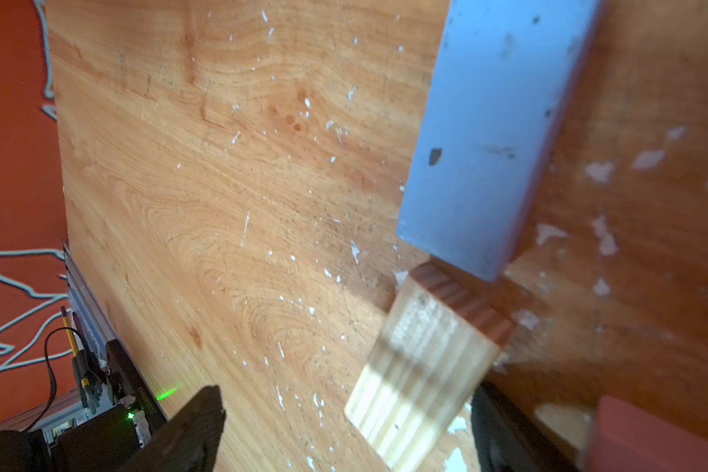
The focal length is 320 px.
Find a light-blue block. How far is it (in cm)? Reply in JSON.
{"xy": [521, 19], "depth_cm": 6.6}
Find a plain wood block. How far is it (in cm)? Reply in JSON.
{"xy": [442, 339], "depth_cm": 8.4}
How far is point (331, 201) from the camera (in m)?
0.125
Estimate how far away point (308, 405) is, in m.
0.154
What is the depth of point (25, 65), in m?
0.384
